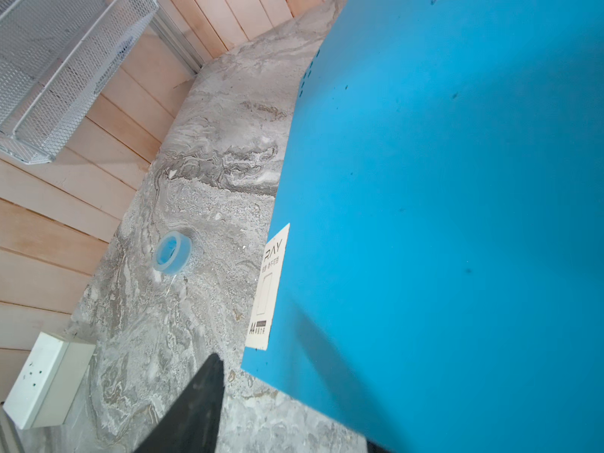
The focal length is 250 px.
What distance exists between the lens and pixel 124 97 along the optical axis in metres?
0.515

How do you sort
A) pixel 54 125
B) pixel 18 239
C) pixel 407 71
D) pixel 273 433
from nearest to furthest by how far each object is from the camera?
pixel 407 71 < pixel 273 433 < pixel 54 125 < pixel 18 239

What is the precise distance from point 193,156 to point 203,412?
16.15 inches

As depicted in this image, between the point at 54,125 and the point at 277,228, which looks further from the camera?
the point at 54,125

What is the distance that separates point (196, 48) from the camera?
1.958ft

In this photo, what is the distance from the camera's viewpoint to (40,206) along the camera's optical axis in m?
0.414

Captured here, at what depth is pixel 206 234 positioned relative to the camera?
1.029 feet

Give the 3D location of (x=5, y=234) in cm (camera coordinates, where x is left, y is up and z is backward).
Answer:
(47.9, -1.3, -38.1)

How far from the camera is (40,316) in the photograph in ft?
1.382

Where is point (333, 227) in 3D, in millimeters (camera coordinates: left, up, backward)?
(-14, 0, -116)

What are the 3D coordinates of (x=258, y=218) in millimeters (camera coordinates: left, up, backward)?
(49, 8, -280)

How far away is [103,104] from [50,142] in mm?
208

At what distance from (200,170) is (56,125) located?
0.196 metres

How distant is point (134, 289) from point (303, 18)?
48.7cm

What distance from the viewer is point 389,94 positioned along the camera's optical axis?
11.5cm

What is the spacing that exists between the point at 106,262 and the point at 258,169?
314 mm

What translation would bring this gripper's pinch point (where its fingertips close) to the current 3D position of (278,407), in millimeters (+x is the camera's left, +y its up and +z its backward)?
(11, -76, -92)

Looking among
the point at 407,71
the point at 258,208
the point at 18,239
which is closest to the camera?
the point at 407,71

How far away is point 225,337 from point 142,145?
0.504m

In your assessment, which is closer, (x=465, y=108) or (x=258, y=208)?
(x=465, y=108)

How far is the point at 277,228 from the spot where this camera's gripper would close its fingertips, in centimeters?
10.0

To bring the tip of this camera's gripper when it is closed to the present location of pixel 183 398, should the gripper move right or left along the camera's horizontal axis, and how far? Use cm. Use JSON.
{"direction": "left", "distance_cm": 2.7}

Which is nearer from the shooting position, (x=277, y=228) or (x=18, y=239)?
(x=277, y=228)

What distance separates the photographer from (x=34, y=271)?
1.350ft

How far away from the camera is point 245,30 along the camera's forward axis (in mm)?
532

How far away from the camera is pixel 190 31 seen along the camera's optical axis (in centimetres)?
56.5

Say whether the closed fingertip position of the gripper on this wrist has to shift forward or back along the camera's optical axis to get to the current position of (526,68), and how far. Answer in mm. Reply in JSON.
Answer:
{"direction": "back", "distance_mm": 32}
